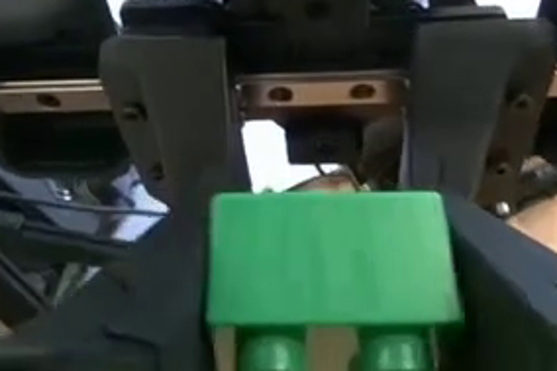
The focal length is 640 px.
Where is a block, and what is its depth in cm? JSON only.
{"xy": [330, 289], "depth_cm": 7.5}
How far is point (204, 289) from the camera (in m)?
0.077
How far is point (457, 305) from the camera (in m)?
0.076
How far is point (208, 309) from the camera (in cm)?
7.4
